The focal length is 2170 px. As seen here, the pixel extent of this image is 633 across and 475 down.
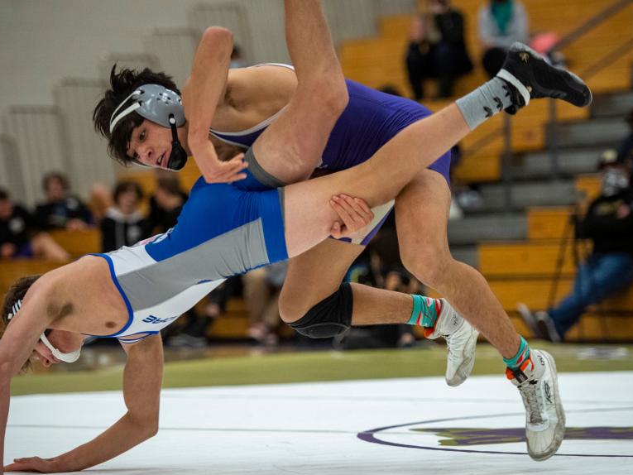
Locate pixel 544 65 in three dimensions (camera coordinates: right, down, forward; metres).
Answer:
(0.63, -0.47, 5.94)

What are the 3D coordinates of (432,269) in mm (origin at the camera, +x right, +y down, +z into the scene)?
(320, 88, 5988)

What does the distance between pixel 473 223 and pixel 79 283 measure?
12.2 metres

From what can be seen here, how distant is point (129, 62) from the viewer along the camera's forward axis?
77.0 ft

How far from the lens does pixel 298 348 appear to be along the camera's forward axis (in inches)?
637

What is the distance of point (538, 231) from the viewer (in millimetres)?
16483

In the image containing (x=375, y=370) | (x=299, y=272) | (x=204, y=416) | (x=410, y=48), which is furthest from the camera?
(x=410, y=48)

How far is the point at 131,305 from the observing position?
566cm

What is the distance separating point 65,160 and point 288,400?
14.4 m

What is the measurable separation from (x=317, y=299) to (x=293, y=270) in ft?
0.45

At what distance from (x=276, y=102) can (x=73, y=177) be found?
1690cm

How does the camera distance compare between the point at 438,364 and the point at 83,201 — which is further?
the point at 83,201

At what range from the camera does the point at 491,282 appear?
16.2 meters

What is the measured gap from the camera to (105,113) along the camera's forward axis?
6313 millimetres

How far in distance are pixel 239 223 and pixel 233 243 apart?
0.20 feet

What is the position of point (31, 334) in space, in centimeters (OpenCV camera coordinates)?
(-71, 24, 536)

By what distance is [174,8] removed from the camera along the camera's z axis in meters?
25.0

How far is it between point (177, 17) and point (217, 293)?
7825 millimetres

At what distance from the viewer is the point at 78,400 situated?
31.2 ft

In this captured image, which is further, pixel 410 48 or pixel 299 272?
pixel 410 48

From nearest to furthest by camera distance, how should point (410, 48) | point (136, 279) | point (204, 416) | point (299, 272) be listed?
point (136, 279) → point (299, 272) → point (204, 416) → point (410, 48)

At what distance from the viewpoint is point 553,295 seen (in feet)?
50.6

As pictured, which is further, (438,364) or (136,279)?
(438,364)
